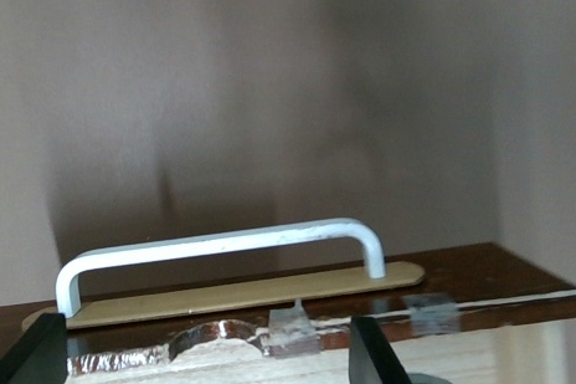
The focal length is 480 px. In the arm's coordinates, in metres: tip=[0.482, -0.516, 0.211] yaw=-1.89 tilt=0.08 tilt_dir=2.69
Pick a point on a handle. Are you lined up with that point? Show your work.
Handle: pixel (225, 247)
Going straight down, the gripper lands at: (221, 241)
Error right in the picture ~ 0.002 m
Error up in the picture ~ -0.003 m
Picture right, in the arm's axes = (cos(yaw), sin(yaw)) = (cos(-1.89), sin(-1.89)) = (-0.314, -0.949)
Picture up, in the arm's axes = (-sin(yaw), cos(yaw)) = (0.949, -0.314)
Move = error right * picture right + error up * picture up = 0.002 * (-0.314, -0.949) + (-0.003) * (0.949, -0.314) = (-0.003, -0.001) m
Goal = tip + move = (0.482, -0.516) + (-0.003, -0.001) = (0.479, -0.517) m
Length of the move = sqrt((-0.003)**2 + (-0.001)**2) = 0.003 m
Lined up (within 0.02 m)? 0.003 < 0.02, so yes
